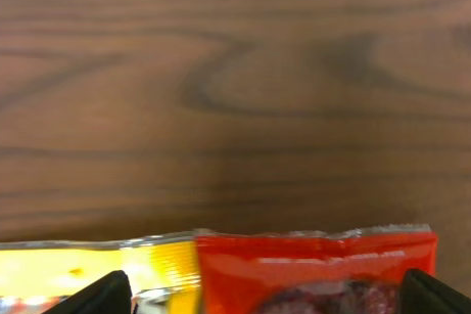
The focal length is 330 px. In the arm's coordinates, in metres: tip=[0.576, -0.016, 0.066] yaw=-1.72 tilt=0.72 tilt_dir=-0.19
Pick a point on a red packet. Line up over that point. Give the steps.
Red packet: at (300, 285)
Where the gripper would land: (257, 289)
Error right in the image ≈ 0.019 m
Error up in the image ≈ 0.002 m
Image right, in the arm's axes = (cos(yaw), sin(yaw)) = (cos(-1.72), sin(-1.72)) = (-0.149, -0.989)
Image up, in the arm's axes = (-sin(yaw), cos(yaw)) = (0.989, -0.149)
Move = error right * image right + error up * image up = 0.019 * (-0.149, -0.989) + 0.002 * (0.989, -0.149) = (-0.001, -0.019) m
New position = tip + move = (0.576, -0.016) + (-0.001, -0.019) = (0.575, -0.035) m
Distance to move = sqrt((-0.001)^2 + (-0.019)^2) = 0.019 m
Already lined up (within 0.02 m)? 0.019 < 0.02, so yes
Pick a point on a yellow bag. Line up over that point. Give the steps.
Yellow bag: at (10, 278)
Where the gripper would land: (257, 289)
Error right in the image ≈ -0.110 m
Error up in the image ≈ 0.004 m
Image right, in the arm's axes = (cos(yaw), sin(yaw)) = (cos(-1.72), sin(-1.72)) = (-0.149, -0.989)
Image up, in the arm's axes = (-sin(yaw), cos(yaw)) = (0.989, -0.149)
Move = error right * image right + error up * image up = -0.110 * (-0.149, -0.989) + 0.004 * (0.989, -0.149) = (0.020, 0.108) m
New position = tip + move = (0.576, -0.016) + (0.020, 0.108) = (0.596, 0.092) m
Distance to move = sqrt(0.020^2 + 0.108^2) = 0.110 m
Already lined up (within 0.02 m)? 0.110 >= 0.02, so no
